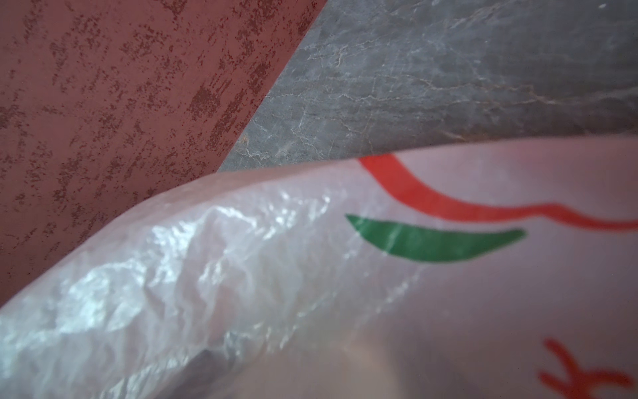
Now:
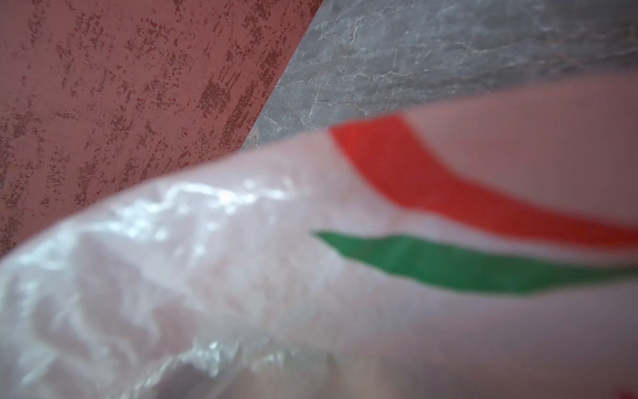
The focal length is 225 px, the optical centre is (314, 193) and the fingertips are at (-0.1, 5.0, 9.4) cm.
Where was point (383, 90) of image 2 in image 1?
[364, 110]
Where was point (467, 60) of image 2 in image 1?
[428, 94]
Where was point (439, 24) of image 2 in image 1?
[408, 62]
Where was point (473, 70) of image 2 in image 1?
[432, 103]
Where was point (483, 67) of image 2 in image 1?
[439, 101]
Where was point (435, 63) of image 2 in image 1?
[405, 93]
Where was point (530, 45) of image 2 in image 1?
[471, 89]
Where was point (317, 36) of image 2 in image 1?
[306, 56]
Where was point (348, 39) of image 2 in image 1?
[334, 63]
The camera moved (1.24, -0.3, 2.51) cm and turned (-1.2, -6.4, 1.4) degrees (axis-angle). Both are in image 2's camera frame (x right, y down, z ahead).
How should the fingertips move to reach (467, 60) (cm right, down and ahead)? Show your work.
Same point in image 1: (428, 94)
Lens distortion: small
With the camera's turn undone = (428, 94) rotated by (1.2, 6.4, -1.4) degrees = (460, 78)
Parallax in y = 78 - 60 = 18 px
Pixels from centre = 78 - 193 = -115 px
Depth = (focal length · move down - pixels from centre · move ahead) / parallax = (225 · (-0.3) - (-115) · 2.51) / 18 = (-67.5 - (-288.65)) / 18 = 221.15 / 18 = 12.3 cm
Right of the camera ≈ 8.4 cm
Down from the camera ≈ -6.8 cm
From the fingertips = (right, down, depth) - fingertips = (8.4, -6.8, 12.3) - (-0.1, 5.0, 9.4) = (8.5, -11.8, 2.9) cm
Would the fingertips close on that exact spot? no
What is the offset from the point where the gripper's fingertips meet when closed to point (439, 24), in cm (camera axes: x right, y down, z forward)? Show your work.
Same point in image 1: (408, 62)
Lens distortion: small
With the camera's turn undone = (408, 62) rotated by (1.2, 6.4, -1.4) degrees = (437, 45)
Parallax in y = 45 - 24 = 21 px
Pixels from centre = 45 - 193 = -148 px
Depth = (focal length · move down - pixels from centre · move ahead) / parallax = (225 · (-0.3) - (-148) · 2.51) / 21 = (-67.5 - (-371.48)) / 21 = 303.98 / 21 = 14.5 cm
Right of the camera ≈ 8.0 cm
Down from the camera ≈ -10.2 cm
From the fingertips = (right, down, depth) - fingertips = (8.0, -10.2, 14.5) - (-0.1, 5.0, 9.4) = (8.1, -15.2, 5.1) cm
Would the fingertips close on that exact spot? no
